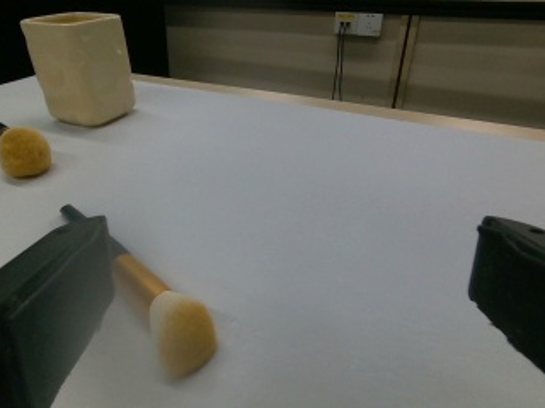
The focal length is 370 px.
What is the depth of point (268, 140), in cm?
37.7
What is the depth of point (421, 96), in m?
1.38
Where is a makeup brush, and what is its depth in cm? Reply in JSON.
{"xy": [22, 145], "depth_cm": 30.8}
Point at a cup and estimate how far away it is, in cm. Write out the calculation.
Pixel: (75, 39)
Opposite edges: (38, 77), (128, 59)
Size in the image = √((128 - 38)² + (77 - 59)²) = 92 px
Actual size ≈ 9.7 cm
Depth = focal length · actual size / size in the image = 370 · 9.7 / 92 = 39.0 cm
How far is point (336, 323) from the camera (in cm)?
18.6
